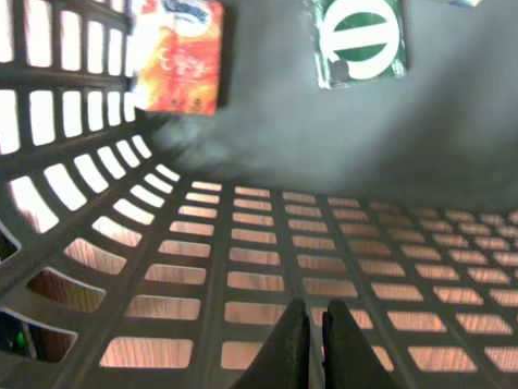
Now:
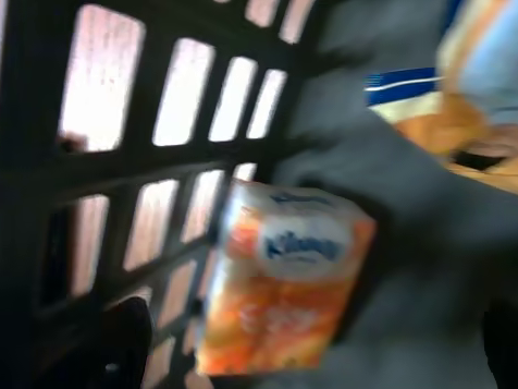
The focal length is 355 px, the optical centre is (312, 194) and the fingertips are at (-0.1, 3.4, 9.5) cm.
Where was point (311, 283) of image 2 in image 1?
[195, 38]
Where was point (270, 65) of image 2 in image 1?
out of view
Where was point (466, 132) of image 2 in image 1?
out of view
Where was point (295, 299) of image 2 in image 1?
[188, 49]
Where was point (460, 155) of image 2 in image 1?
out of view
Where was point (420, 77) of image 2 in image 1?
out of view
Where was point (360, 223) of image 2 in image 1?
[213, 3]
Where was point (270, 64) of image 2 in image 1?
out of view
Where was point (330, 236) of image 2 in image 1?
[198, 5]
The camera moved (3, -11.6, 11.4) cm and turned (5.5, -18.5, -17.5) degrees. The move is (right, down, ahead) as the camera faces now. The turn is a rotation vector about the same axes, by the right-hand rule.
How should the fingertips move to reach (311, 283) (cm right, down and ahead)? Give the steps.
In image 1: (195, 38)
Lens distortion: small
Without the rotation = (195, 38) rotated by (-5.5, 18.5, 17.5) degrees = (357, 72)
Parallax in y = 72 - 283 = -211 px
Pixels from centre = 72 - 194 = -122 px
Depth = (focal length * move down - pixels from centre * move ahead) / parallax = (355 * (-11.6) - (-122) * 11.4) / (-211) = (-4118 - (-1390.8)) / (-211) = -2727.2 / (-211) = 12.9 cm
Right of the camera = (x - centre x) * depth / focal length = (311 - 312) * 12.9 / 355 = 0.0 cm
Down from the camera = (y - centre y) * depth / focal length = (283 - 194) * 12.9 / 355 = 3.2 cm
Offset = (right, down, depth) - fingertips = (0.0, 3.2, 12.9) - (-0.1, 3.4, 9.5) = (0.1, -0.2, 3.4) cm
Is that point where the fingertips would close? no
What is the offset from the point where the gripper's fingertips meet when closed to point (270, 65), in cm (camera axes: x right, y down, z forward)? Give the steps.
In image 1: out of view, so can't triangulate
Estimated depth ~ 11.5 cm
Right of the camera = (x - centre x) * depth / focal length = (270 - 312) * 11.5 / 355 = -1.4 cm
Down from the camera = (y - centre y) * depth / focal length = (65 - 194) * 11.5 / 355 = -4.2 cm
Offset = (right, down, depth) - fingertips = (-1.4, -4.2, 11.5) - (-0.1, 3.4, 9.5) = (-1.3, -7.6, 2.0) cm
Is that point where the fingertips would close? no
